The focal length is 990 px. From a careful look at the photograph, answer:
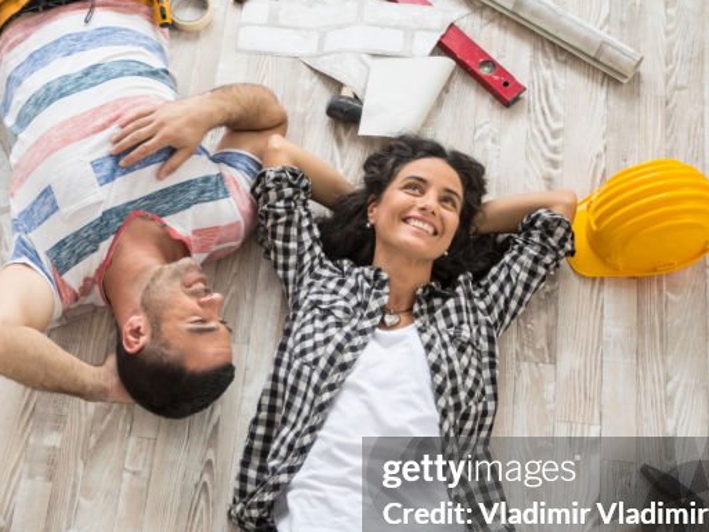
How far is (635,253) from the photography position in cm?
218

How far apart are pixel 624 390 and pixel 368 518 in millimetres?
704

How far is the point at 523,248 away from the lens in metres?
2.13

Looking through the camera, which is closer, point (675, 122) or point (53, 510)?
point (53, 510)

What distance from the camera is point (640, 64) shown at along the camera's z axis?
8.36ft

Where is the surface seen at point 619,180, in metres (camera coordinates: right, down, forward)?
(0.54, -0.17, 2.16)

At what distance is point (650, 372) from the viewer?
2.24 metres

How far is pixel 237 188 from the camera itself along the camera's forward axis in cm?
211

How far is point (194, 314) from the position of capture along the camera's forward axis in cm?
181

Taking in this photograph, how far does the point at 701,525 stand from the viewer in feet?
6.90

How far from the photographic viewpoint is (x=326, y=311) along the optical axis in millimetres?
2008

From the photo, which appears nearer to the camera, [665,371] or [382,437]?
[382,437]

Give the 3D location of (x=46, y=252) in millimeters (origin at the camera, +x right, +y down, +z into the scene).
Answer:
(-617, -30, 1929)

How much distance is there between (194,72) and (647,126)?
109 centimetres

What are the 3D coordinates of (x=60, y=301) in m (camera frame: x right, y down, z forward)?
(-0.60, 0.07, 1.96)

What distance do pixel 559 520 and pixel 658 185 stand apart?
0.71 m

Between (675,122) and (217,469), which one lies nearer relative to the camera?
(217,469)

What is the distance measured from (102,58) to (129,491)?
93 cm

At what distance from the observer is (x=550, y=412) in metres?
2.18

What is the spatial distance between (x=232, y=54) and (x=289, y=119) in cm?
23

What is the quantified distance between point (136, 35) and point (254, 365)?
2.58ft
